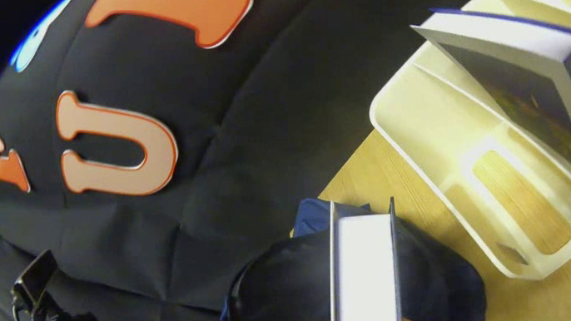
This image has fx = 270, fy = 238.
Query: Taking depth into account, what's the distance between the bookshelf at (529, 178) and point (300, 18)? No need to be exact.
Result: 42 cm
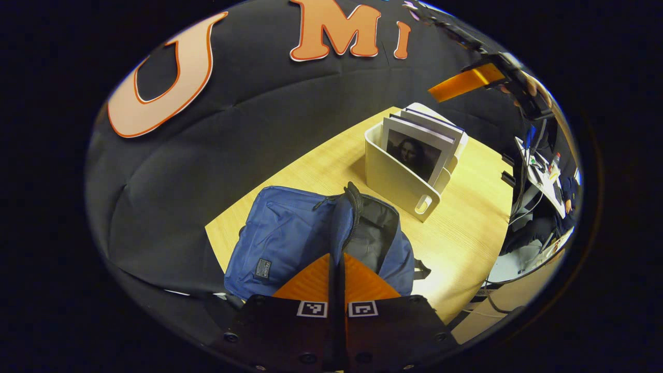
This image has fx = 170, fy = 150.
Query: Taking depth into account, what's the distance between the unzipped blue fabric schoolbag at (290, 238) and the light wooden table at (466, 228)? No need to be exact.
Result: 46 cm
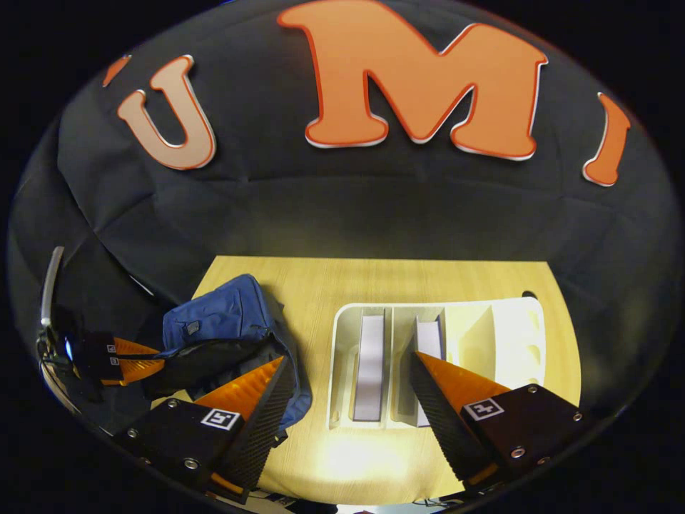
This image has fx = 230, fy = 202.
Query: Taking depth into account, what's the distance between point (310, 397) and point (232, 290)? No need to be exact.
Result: 31 cm
